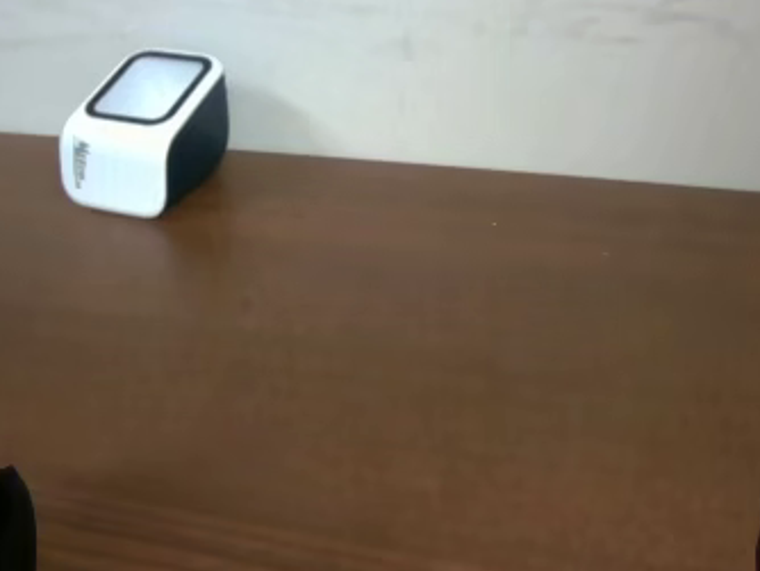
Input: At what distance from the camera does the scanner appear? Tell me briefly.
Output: Along the camera's viewing axis, the scanner is 20.4 inches out.
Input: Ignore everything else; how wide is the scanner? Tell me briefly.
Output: The scanner is roughly 5.0 inches across.
